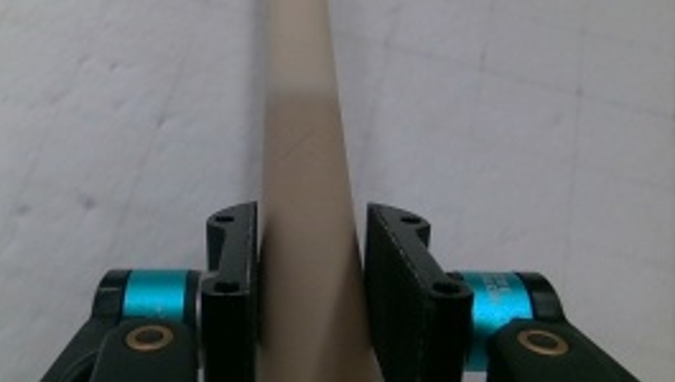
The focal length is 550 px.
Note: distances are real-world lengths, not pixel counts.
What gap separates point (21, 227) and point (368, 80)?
88mm

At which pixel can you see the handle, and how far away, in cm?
(299, 72), 11.9 cm

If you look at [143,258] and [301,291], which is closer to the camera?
[301,291]

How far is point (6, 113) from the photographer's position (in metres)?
0.121

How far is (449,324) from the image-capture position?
0.232ft

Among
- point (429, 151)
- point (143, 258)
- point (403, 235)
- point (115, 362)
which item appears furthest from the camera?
point (429, 151)

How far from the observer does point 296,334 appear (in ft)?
0.272

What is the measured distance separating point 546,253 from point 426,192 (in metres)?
0.029

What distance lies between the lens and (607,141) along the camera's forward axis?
5.62 inches

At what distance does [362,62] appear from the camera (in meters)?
0.141

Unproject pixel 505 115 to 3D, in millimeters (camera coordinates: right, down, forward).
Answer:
(40, -18, 141)

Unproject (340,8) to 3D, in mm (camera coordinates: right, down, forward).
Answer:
(0, -47, 146)

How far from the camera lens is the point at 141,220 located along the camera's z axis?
0.117 meters

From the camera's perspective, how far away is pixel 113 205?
117 mm

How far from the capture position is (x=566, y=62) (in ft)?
0.493

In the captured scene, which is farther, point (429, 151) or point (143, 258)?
point (429, 151)

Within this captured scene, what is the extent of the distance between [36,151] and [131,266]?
0.036m

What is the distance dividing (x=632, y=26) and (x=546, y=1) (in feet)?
0.075
